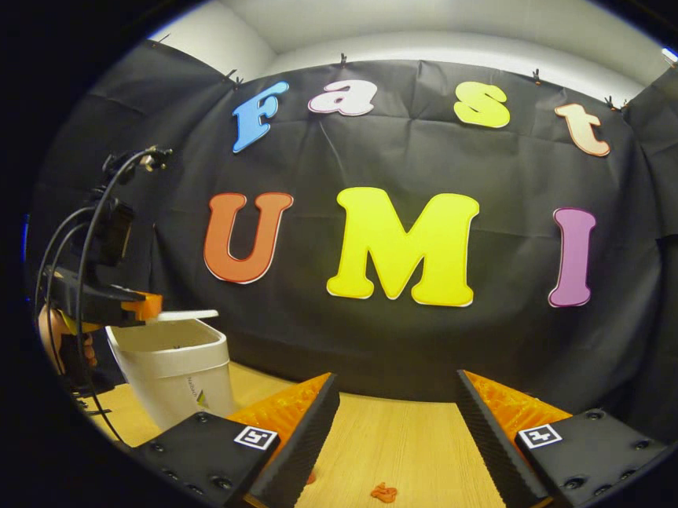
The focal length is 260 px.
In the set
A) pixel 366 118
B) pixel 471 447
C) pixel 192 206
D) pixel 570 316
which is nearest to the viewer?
pixel 471 447

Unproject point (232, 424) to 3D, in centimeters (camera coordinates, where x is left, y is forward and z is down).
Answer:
(5.4, 7.9, 8.2)

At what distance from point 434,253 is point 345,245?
0.23 meters

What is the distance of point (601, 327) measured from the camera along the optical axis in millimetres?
393

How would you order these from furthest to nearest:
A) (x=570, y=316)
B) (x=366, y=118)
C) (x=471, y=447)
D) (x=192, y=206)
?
1. (x=192, y=206)
2. (x=366, y=118)
3. (x=570, y=316)
4. (x=471, y=447)

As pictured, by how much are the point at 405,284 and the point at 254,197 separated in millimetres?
583

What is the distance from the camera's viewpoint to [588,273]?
426mm

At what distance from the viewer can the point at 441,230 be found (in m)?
0.59

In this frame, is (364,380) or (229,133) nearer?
(364,380)

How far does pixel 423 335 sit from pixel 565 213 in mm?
559

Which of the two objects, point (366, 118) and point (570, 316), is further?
point (366, 118)

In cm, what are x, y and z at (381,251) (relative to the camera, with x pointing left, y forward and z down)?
(-10.7, 62.7, -0.7)

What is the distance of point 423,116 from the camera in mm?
685

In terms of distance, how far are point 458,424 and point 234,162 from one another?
1.23m

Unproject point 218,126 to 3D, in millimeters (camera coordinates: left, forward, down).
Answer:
(640, 982, -699)

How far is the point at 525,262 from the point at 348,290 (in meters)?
0.47

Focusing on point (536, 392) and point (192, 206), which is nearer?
point (536, 392)

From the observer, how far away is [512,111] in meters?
0.59

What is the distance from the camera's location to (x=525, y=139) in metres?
0.56

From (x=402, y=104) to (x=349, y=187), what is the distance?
427 millimetres

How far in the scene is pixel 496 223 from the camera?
54.4 cm

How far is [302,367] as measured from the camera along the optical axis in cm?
68.8

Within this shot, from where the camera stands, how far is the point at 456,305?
1.810ft
